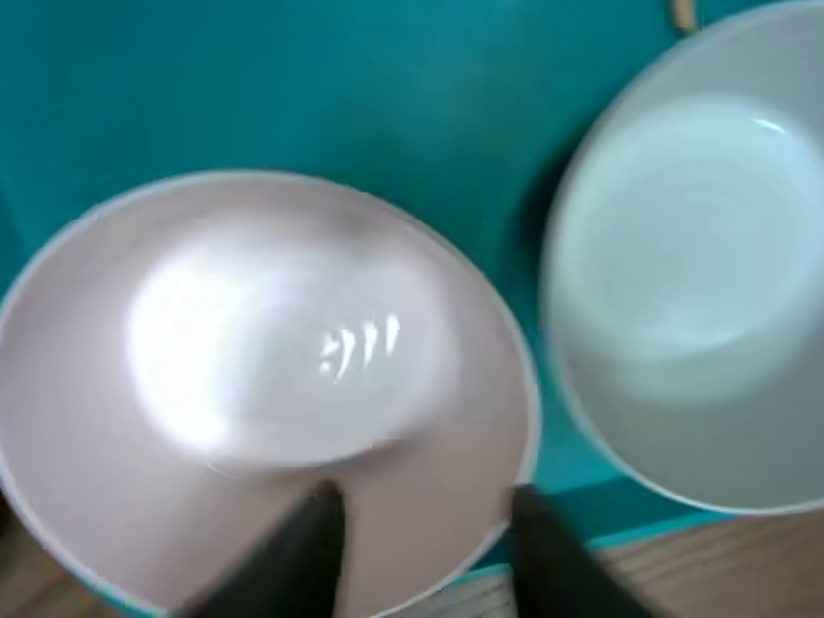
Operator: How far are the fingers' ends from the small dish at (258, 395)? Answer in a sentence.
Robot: The straight-line distance between the gripper tips and the small dish at (258, 395) is 8.0cm.
